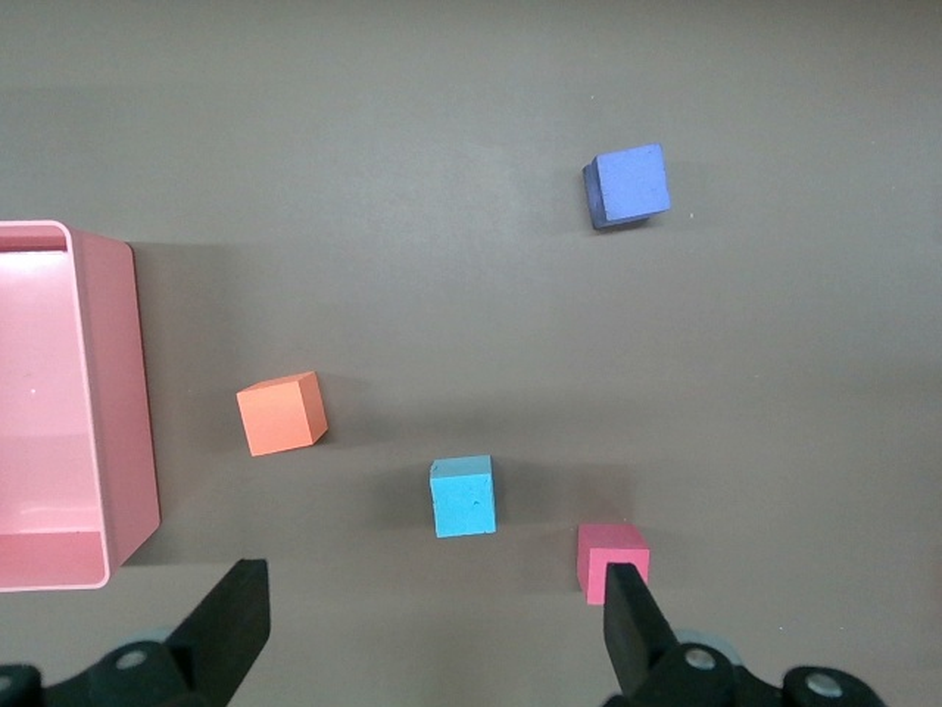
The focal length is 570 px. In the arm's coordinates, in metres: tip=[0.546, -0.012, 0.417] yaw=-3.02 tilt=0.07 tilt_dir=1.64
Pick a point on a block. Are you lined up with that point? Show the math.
Block: pixel (283, 408)
Going straight down, the gripper lands at: (467, 357)
Offset right in the image: about -0.169 m
Offset up in the image: about -0.035 m
Image right, in the arm's axes = (cos(yaw), sin(yaw)) = (cos(-3.02), sin(-3.02)) = (-0.993, -0.121)
Image up, in the arm's axes = (-sin(yaw), cos(yaw)) = (0.121, -0.993)
Move = offset right * image right + offset up * image up = -0.169 * (-0.993, -0.121) + (-0.035) * (0.121, -0.993) = (0.164, 0.055) m
Target = tip + move = (0.546, -0.012) + (0.164, 0.055) = (0.710, 0.043) m
Length of the move = sqrt(0.164^2 + 0.055^2) = 0.173 m
Lined up (within 0.02 m)? 0.173 >= 0.02, so no
